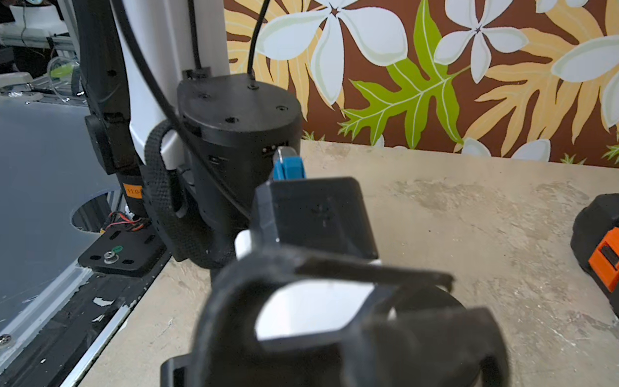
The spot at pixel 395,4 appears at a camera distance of 0.547 m.
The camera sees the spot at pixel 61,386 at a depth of 0.259 m.
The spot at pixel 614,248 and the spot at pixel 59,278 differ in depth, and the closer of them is the spot at pixel 614,248.
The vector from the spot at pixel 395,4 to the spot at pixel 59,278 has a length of 0.560 m.
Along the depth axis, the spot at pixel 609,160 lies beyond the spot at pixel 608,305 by 0.290 m.
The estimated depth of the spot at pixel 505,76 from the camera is 0.562 m.
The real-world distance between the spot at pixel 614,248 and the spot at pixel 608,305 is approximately 0.057 m.
